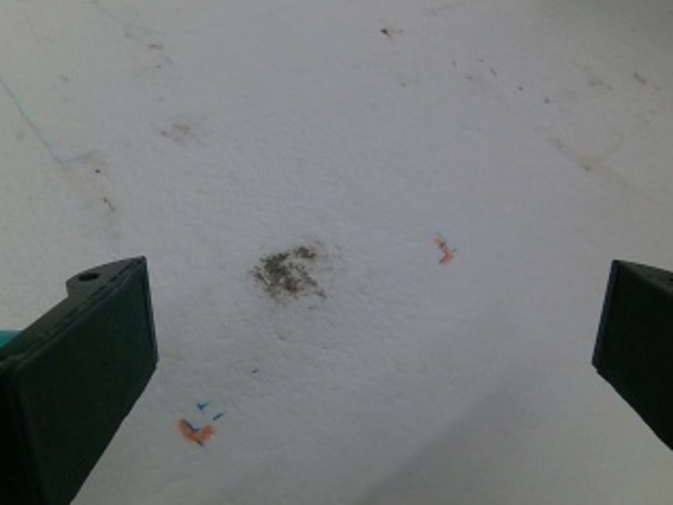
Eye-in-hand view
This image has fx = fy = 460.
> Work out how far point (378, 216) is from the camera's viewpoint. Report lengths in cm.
16.9cm
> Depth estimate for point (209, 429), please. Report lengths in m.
0.120m
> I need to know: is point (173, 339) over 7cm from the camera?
yes
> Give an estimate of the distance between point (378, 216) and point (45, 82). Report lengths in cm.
14.0cm
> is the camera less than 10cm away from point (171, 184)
no
